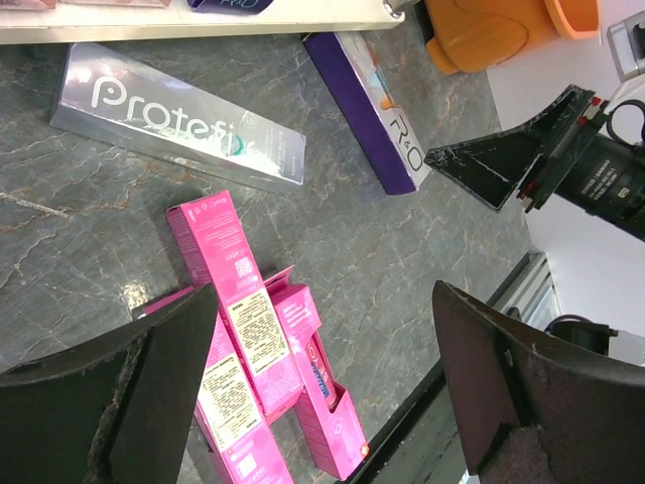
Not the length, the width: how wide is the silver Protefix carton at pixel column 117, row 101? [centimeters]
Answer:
That'd be about 5.2cm.
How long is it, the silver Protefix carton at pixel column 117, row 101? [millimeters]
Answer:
It's 166mm long.
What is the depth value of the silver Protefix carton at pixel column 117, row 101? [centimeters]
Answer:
Looks like 22.8cm.
